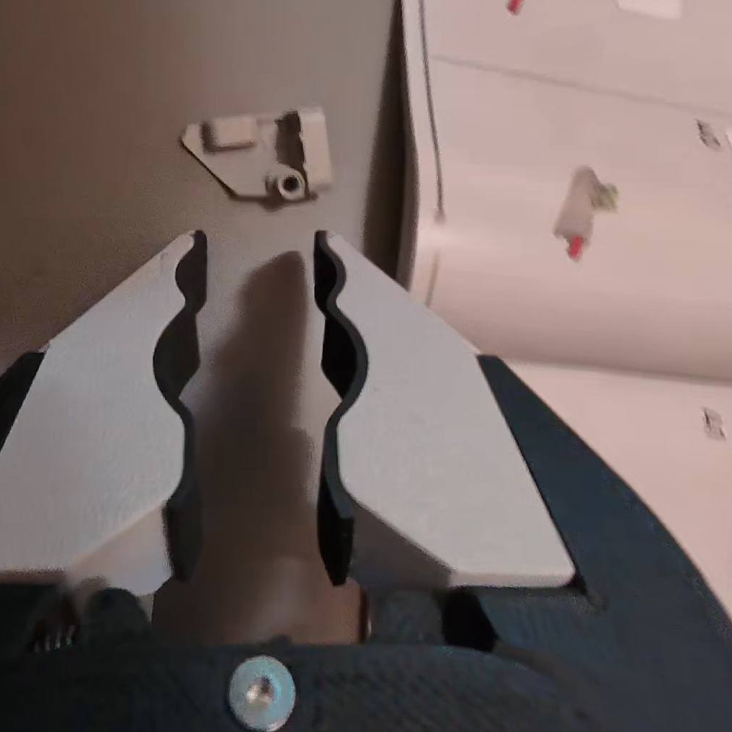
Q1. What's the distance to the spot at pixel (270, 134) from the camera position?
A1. 159 mm

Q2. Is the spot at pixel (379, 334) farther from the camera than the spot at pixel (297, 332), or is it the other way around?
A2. the spot at pixel (297, 332)

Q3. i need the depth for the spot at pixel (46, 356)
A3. 85 mm

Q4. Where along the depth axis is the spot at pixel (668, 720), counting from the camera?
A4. 62 mm

